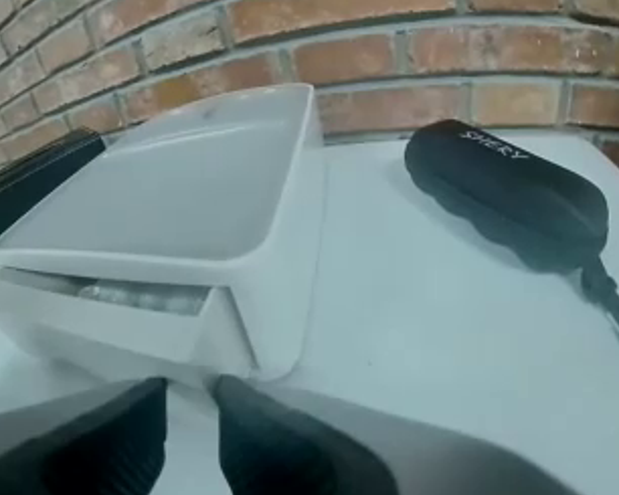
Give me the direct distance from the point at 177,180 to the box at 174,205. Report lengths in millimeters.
Looks like 30 millimeters.

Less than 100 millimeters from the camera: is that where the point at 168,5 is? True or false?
false

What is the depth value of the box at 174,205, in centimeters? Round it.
Approximately 14 centimeters.

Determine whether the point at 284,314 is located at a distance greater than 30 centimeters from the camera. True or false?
false

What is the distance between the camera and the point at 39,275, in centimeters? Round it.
The depth is 12 centimeters.

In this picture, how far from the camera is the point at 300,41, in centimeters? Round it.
I'd say 29 centimeters.

